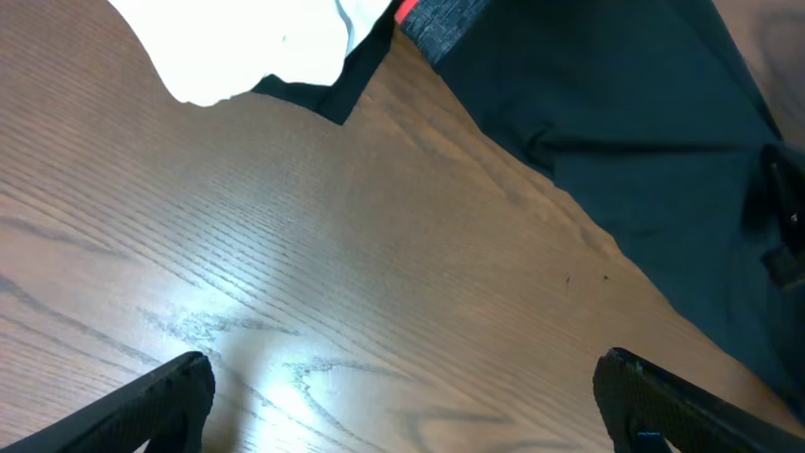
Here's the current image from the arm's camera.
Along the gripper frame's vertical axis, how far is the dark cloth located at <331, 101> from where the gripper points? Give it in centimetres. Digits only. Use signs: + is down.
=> -2.4
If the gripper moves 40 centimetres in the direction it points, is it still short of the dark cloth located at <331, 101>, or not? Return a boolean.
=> False
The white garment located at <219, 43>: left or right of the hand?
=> left
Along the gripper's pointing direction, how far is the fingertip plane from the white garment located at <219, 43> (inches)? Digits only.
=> 7.9
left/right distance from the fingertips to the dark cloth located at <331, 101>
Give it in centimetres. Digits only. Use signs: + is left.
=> 5.4
